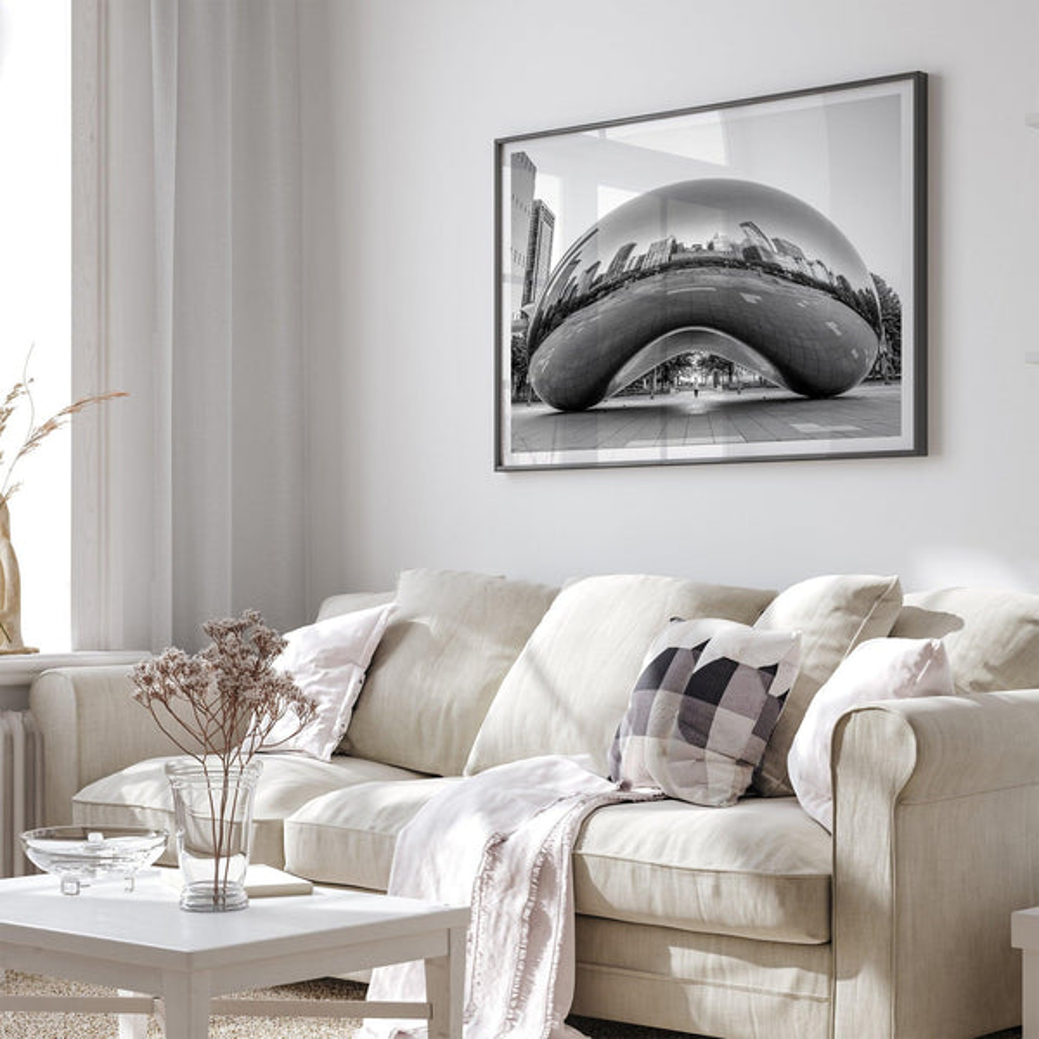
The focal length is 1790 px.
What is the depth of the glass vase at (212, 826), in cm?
260.2
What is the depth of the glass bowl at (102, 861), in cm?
278.7
